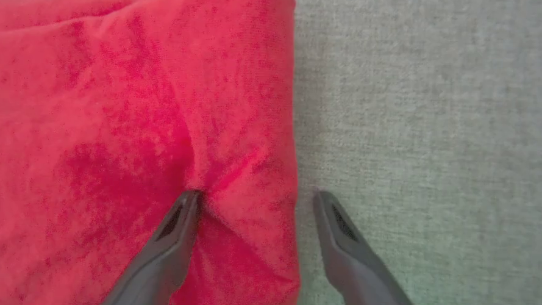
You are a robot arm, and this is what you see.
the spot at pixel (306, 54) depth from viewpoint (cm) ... 10.8
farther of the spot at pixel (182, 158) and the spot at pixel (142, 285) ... spot at pixel (182, 158)
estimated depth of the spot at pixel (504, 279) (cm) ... 9.3
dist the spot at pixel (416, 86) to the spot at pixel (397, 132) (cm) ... 1.7
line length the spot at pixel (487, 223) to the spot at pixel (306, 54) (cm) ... 8.0
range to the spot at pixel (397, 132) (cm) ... 10.1
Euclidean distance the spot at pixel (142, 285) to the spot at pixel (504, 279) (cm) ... 10.6
